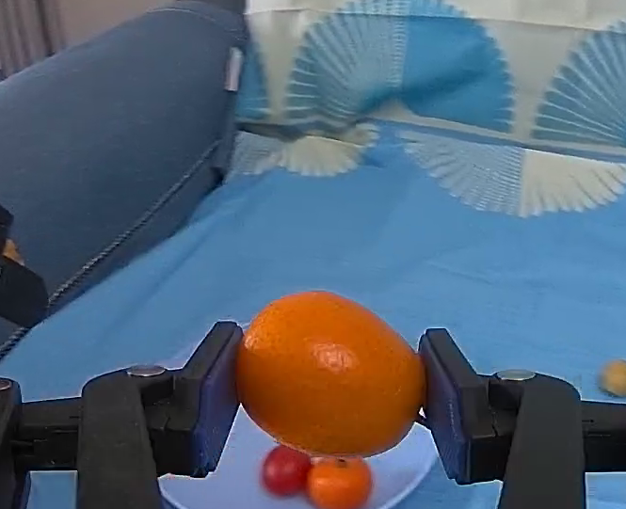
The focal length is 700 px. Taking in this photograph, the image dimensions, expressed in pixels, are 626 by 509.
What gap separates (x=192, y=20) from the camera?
31.25 inches

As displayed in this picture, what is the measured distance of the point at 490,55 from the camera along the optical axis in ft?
2.332

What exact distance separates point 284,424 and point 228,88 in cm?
70.3

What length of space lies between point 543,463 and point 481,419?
23mm

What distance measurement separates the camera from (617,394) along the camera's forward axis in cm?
44.9

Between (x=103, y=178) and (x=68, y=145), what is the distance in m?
0.043

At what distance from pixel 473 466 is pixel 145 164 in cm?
59.7

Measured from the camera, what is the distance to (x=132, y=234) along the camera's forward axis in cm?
63.7

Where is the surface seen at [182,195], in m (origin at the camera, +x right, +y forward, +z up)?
(-0.133, 0.712, 0.059)

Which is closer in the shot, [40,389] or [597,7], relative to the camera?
[40,389]

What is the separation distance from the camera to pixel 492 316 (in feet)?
1.774

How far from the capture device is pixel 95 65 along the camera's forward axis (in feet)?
2.195

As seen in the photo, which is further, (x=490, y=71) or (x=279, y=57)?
(x=279, y=57)

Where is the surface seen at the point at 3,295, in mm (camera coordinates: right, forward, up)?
(-80, 171, -12)

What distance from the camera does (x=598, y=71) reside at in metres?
0.680

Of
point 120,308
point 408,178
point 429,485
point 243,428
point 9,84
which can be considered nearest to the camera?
point 429,485

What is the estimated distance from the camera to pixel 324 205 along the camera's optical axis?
695 mm
